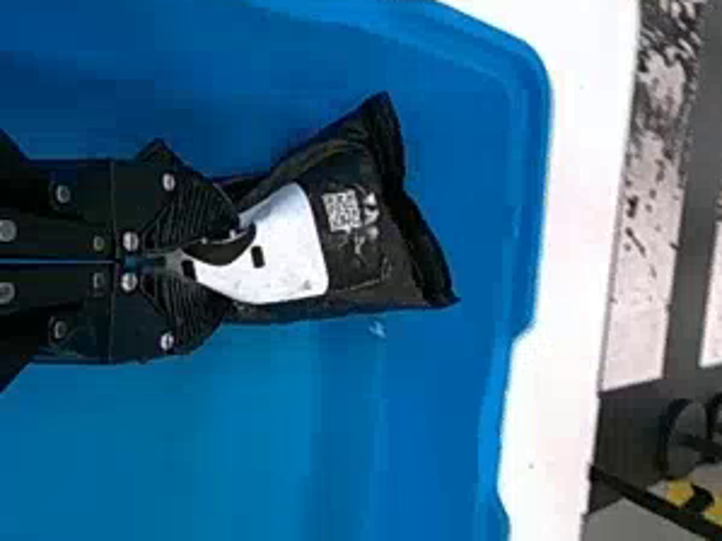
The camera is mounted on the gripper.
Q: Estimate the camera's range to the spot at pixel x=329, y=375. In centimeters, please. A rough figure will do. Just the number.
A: 26
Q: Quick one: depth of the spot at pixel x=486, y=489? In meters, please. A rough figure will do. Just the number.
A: 0.23
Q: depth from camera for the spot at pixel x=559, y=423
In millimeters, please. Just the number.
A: 365
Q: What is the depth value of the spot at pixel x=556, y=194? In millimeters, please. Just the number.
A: 333
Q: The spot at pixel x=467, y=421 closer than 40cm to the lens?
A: yes
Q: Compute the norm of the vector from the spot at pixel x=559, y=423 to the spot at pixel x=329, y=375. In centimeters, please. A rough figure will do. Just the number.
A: 20
